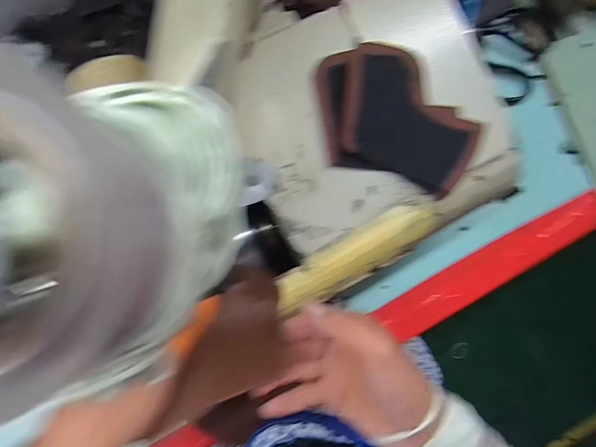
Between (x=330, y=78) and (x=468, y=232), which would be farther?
(x=468, y=232)

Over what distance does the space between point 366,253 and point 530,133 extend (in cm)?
33.6

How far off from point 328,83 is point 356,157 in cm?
6.4

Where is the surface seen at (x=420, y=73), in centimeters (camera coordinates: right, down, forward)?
(10.3, -12.7, 27.7)

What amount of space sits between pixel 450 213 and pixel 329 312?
154mm

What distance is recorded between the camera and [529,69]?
1.453ft

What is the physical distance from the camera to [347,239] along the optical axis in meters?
0.275

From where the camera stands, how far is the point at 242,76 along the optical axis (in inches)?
10.20

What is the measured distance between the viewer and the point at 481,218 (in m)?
0.442

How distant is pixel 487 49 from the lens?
431mm

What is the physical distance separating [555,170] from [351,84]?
0.349m

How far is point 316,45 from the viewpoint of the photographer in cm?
26.6

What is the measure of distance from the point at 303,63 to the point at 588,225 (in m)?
0.453

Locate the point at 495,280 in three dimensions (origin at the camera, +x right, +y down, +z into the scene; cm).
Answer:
(26.3, 7.6, 43.6)

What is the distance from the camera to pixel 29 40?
1.250 feet

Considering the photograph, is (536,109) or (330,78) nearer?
(330,78)

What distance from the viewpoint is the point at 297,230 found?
0.880 feet

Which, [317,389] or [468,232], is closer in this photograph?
[317,389]

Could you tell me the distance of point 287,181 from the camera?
0.268 m

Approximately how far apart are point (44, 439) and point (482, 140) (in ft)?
1.185

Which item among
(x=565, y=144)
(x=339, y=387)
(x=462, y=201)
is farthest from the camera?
(x=565, y=144)

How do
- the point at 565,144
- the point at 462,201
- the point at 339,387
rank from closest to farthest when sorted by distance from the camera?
the point at 339,387 → the point at 462,201 → the point at 565,144

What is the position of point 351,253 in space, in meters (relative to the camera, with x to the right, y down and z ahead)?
(0.045, 0.025, 0.276)
